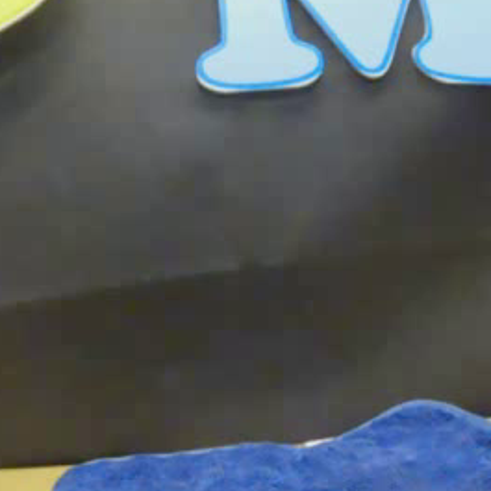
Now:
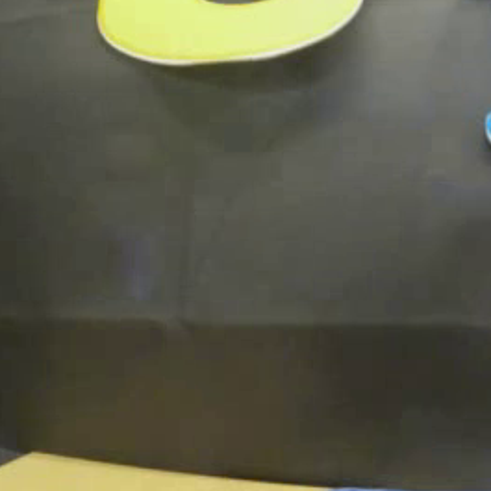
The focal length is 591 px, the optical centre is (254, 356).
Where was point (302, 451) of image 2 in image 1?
[74, 429]
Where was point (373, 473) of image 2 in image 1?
[145, 440]
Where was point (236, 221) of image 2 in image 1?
out of view
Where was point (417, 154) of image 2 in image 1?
[126, 112]
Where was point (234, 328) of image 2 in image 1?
out of view
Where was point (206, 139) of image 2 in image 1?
out of view
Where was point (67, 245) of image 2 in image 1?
out of view
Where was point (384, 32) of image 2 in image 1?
out of view
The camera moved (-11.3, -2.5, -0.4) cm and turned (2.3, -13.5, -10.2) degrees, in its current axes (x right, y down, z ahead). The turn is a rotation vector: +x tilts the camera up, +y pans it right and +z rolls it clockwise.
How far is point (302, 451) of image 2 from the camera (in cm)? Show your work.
Match in image 1: (74, 429)
Lens distortion: too large to triangulate
Depth by eye ≈ 61.1 cm
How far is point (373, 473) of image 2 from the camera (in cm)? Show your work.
Match in image 1: (145, 440)
Lens distortion: too large to triangulate
Depth by eye ≈ 60.3 cm
